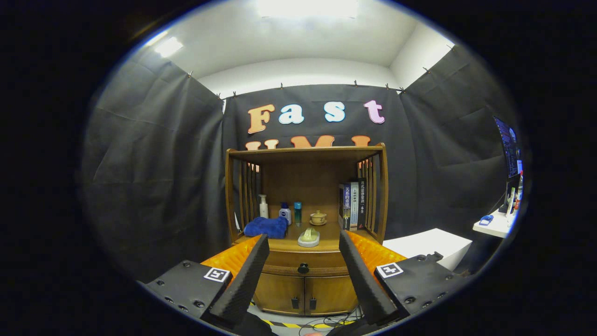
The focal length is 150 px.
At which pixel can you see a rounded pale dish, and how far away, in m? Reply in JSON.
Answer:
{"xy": [309, 238], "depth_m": 0.509}

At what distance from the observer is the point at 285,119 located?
148.3cm

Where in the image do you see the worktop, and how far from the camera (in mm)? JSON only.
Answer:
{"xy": [330, 238], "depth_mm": 580}

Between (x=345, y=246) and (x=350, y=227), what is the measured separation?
58.5cm

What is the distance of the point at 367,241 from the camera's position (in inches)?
4.54

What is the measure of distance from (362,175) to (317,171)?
25.9 centimetres

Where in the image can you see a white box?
(432, 245)

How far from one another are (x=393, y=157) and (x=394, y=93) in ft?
3.313

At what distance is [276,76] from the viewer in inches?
67.34

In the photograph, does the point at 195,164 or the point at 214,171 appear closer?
the point at 195,164

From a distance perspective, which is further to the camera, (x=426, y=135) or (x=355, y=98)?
(x=355, y=98)

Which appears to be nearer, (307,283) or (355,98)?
(307,283)

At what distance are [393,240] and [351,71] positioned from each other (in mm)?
2323

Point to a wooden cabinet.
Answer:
(305,289)

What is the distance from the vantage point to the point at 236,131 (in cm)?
155.2

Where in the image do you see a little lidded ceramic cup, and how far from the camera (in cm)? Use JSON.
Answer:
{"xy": [318, 218], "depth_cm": 75.2}

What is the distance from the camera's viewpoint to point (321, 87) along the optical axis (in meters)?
1.491

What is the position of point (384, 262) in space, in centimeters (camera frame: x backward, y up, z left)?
(-7.7, -7.1, -5.8)

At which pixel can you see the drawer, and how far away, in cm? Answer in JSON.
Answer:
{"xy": [303, 261], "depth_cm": 45.7}

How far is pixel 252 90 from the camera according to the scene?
5.591 ft

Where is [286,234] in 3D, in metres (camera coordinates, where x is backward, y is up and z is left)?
(-0.641, -0.314, 0.069)

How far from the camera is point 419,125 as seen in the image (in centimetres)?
118.5

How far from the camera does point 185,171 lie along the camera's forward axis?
95.7cm
